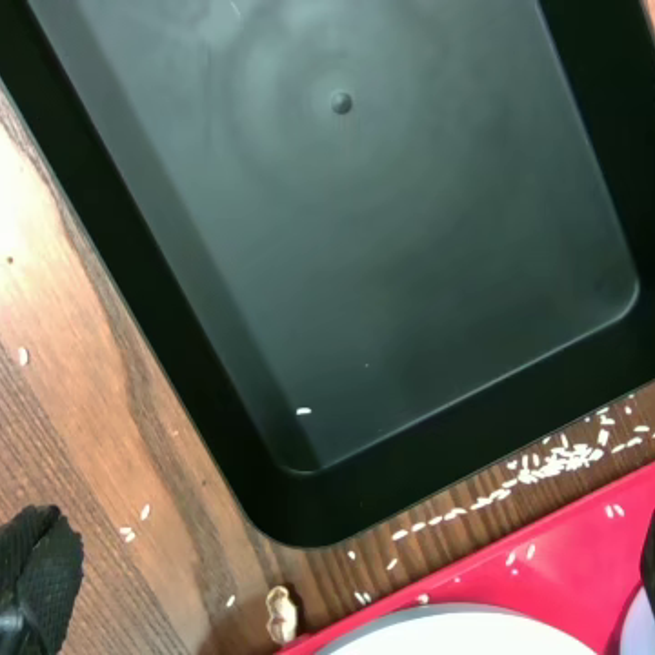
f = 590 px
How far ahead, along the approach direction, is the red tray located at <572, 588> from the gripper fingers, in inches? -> Looks like 4 in.
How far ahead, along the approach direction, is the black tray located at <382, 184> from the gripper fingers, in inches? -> Looks like 6 in.
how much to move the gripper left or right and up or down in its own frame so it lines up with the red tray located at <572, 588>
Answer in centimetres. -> Shift 9 cm right and 15 cm down.
